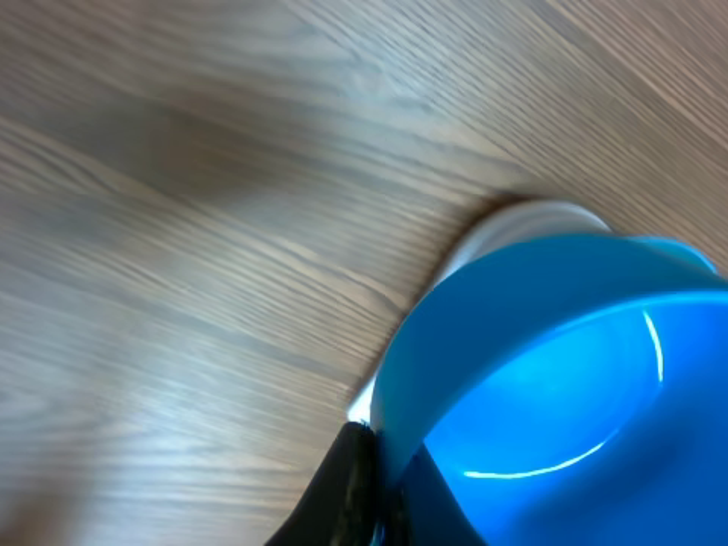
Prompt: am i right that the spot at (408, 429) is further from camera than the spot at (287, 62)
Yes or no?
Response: No.

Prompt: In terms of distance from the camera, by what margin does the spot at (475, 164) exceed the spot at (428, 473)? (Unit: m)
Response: 0.261 m.

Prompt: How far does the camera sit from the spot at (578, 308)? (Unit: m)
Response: 0.071 m.

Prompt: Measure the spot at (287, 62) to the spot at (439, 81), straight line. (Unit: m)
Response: 0.094 m.

